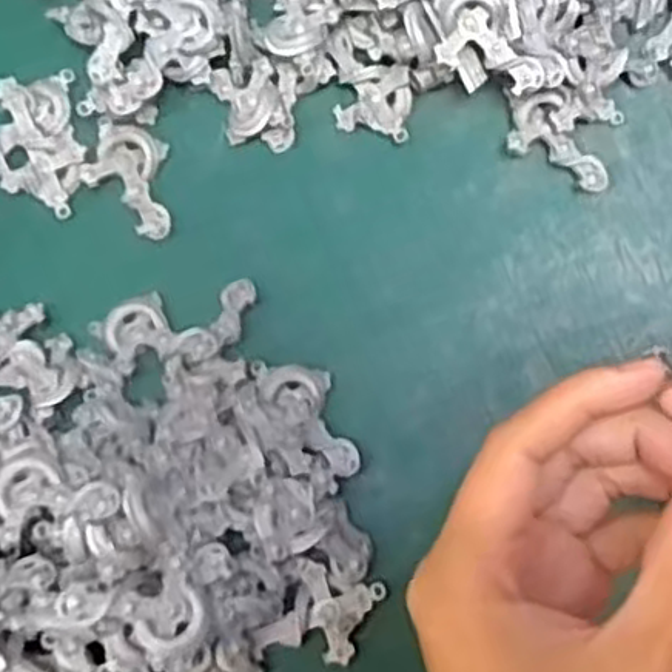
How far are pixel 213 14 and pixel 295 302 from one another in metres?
0.111

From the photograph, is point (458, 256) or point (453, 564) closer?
point (453, 564)

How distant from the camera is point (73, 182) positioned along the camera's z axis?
38.1cm

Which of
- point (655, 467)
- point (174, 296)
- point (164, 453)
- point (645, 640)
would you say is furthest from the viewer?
point (174, 296)

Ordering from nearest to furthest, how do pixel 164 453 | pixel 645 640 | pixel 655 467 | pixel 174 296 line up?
1. pixel 645 640
2. pixel 655 467
3. pixel 164 453
4. pixel 174 296

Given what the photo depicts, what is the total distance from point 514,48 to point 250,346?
14.6 cm

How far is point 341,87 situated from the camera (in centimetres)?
37.6

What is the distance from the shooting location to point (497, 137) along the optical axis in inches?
14.50

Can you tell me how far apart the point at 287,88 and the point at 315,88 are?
0.011m

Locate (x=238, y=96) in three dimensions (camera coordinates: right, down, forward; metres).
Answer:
(-0.038, -0.092, 0.378)

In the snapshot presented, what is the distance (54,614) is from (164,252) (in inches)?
5.47

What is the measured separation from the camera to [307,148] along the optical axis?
1.240 ft

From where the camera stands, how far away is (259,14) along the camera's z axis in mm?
384

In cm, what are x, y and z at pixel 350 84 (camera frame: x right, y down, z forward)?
(0.6, -9.7, 37.3)

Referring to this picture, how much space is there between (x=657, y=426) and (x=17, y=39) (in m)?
0.301

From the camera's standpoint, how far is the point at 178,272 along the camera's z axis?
0.377 m

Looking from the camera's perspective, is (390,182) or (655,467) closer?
(655,467)

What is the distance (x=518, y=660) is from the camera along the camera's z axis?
0.217 metres

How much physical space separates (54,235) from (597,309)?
207 mm

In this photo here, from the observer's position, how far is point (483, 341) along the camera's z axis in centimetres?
36.0

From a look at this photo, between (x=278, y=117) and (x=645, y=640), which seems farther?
(x=278, y=117)

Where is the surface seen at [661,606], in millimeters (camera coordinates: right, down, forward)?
(72, 59, 216)

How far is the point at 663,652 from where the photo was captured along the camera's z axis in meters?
0.214
